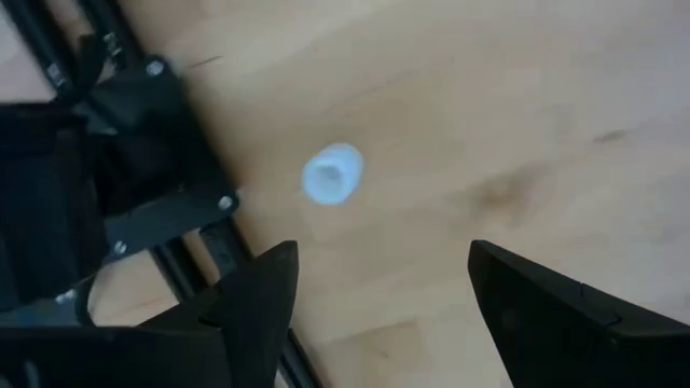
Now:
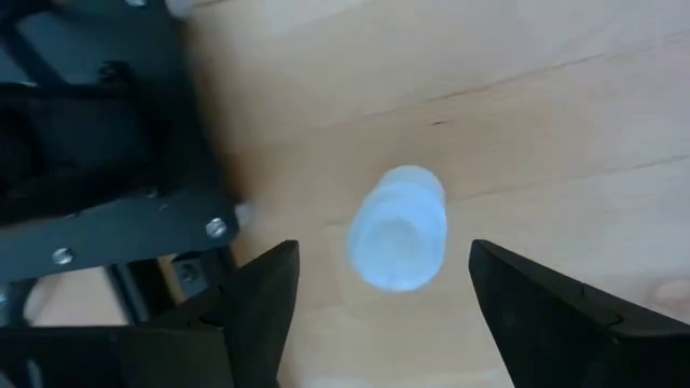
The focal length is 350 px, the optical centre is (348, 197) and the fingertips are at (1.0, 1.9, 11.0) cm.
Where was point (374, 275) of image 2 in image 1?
[328, 198]
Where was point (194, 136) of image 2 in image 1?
[202, 147]
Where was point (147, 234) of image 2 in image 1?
[178, 218]
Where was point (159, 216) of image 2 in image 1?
[186, 202]
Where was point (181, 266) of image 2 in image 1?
[206, 234]
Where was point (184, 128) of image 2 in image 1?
[195, 144]
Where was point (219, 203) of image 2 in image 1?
[224, 189]
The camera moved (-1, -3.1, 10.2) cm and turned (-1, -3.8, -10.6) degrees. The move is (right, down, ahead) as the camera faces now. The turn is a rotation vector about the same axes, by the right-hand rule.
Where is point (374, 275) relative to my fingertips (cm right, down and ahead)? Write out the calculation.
Same point in image 1: (328, 198)
Lens distortion: small
With the camera's turn undone = (328, 198) rotated by (1, 3.8, 10.6) degrees = (352, 190)
Shift in y = 190 - 275 = -85 px
Pixels from centre = 190 - 197 = -7 px
Depth = (focal length · move down - pixels from centre · move ahead) / shift = (350 · (-3.1) - (-7) · 10.2) / (-85) = (-1085 - (-71.4)) / (-85) = -1013.6 / (-85) = 11.9 cm
Right of the camera = (x - centre x) · depth / focal length = (374 - 348) · 11.9 / 350 = 0.9 cm
Down from the camera = (y - centre y) · depth / focal length = (275 - 197) · 11.9 / 350 = 2.7 cm
From the fingertips = (right, down, depth) - fingertips = (0.9, 2.7, 11.9) - (1.0, 1.9, 11.0) = (-0.1, 0.8, 0.9) cm
Would closing now pinch that exact spot? maybe
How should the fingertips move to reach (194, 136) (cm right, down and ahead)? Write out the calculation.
Same point in image 1: (202, 147)
Lens distortion: small
With the camera's turn undone = (202, 147) rotated by (1, 3.8, 10.6) degrees = (240, 119)
Shift in x = 240 - 194 = 46 px
Pixels from centre = 240 - 348 = -108 px
Depth = (focal length · move right - pixels from centre · move ahead) / shift = (350 · (-1) - (-108) · 10.2) / 46 = (-350 - (-1101.6)) / 46 = 751.6 / 46 = 16.3 cm
Right of the camera = (x - centre x) · depth / focal length = (194 - 348) · 16.3 / 350 = -7.2 cm
Down from the camera = (y - centre y) · depth / focal length = (136 - 197) · 16.3 / 350 = -2.8 cm
From the fingertips = (right, down, depth) - fingertips = (-7.2, -2.8, 16.3) - (1.0, 1.9, 11.0) = (-8.2, -4.7, 5.3) cm
Would closing now pinch that exact spot? no
